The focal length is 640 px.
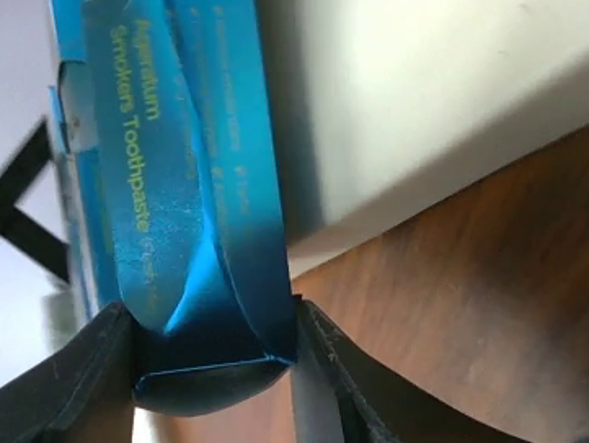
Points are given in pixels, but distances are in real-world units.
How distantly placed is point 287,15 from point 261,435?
22.1cm

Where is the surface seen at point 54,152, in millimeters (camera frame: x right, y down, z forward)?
(-172, -49, 445)

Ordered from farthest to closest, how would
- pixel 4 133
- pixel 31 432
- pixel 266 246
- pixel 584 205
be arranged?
pixel 4 133 → pixel 266 246 → pixel 584 205 → pixel 31 432

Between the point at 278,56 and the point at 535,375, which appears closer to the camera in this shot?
the point at 535,375

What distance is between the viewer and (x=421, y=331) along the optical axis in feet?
0.543

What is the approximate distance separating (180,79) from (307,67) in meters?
0.028

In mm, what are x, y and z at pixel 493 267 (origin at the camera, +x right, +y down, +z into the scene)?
(41, 9, 137)

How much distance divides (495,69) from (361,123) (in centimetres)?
3.7

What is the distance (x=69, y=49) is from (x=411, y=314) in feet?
0.723

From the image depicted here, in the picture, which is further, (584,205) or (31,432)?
(584,205)

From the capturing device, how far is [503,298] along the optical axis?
0.136 m

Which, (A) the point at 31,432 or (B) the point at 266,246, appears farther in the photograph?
(B) the point at 266,246

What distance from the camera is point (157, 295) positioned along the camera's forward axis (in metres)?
0.131

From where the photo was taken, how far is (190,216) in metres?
0.132

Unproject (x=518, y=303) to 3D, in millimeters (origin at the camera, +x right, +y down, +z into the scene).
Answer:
(44, 16, 132)

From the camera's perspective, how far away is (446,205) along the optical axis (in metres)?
0.149

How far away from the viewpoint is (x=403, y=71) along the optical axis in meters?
0.107

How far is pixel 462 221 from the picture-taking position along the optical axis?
0.145 m

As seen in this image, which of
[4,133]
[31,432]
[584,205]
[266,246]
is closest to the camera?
[31,432]

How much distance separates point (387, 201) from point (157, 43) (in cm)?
5.8

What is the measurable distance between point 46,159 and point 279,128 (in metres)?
0.374

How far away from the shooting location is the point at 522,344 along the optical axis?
5.22 inches

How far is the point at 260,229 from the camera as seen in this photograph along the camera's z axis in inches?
5.28
